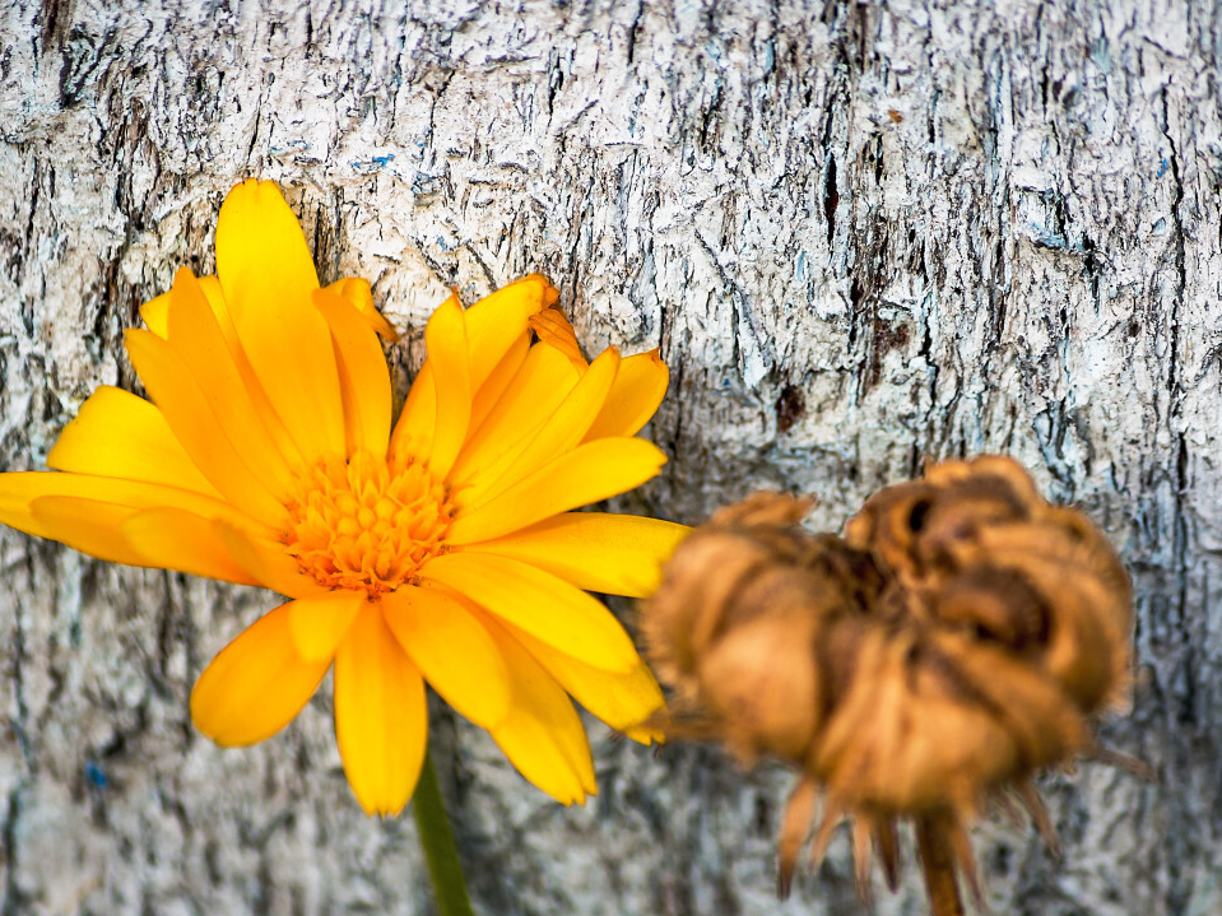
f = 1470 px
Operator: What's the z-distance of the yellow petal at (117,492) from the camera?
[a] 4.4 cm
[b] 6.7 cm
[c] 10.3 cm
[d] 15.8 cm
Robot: c
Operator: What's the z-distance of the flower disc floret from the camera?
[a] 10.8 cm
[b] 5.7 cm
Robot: a
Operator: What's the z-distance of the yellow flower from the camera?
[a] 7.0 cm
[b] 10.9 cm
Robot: b
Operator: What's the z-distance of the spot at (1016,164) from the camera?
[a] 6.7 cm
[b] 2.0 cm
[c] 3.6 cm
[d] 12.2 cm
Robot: d
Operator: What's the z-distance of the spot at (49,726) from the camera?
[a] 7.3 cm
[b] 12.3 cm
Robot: b
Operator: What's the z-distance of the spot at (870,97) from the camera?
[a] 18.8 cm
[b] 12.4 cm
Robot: b
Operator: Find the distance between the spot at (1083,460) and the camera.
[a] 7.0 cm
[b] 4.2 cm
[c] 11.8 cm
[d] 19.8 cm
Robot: c
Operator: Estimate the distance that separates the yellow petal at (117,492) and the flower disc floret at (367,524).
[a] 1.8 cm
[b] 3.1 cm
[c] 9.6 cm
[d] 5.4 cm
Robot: a
